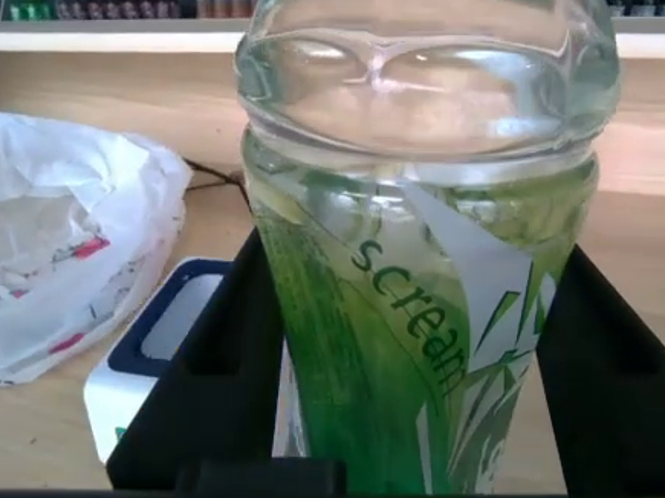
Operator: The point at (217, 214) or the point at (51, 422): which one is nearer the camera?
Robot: the point at (51, 422)
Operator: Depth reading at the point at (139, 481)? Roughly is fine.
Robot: 7 centimetres
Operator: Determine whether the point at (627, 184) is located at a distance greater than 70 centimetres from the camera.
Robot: no
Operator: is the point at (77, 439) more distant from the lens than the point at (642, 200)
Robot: no
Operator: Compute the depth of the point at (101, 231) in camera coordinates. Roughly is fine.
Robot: 50 centimetres
